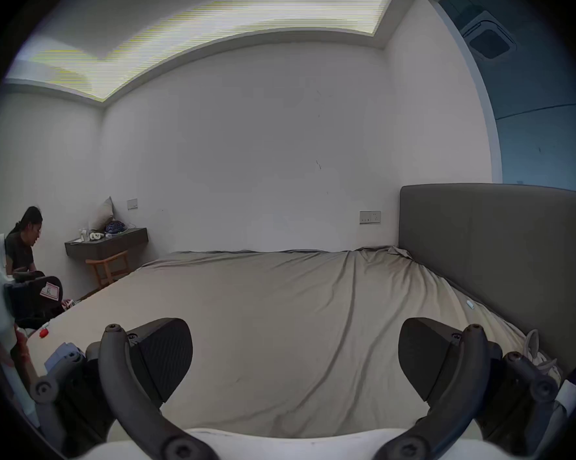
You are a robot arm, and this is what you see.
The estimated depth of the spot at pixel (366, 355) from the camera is 16.1 in.
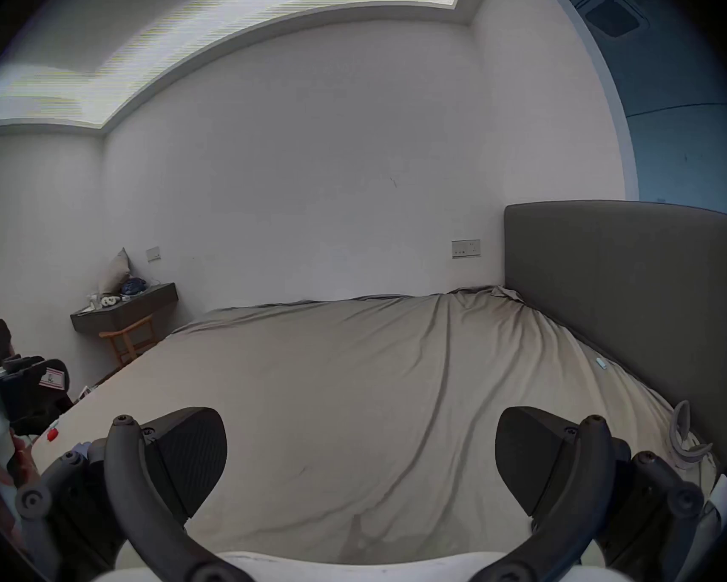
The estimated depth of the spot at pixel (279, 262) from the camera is 55.2 in.
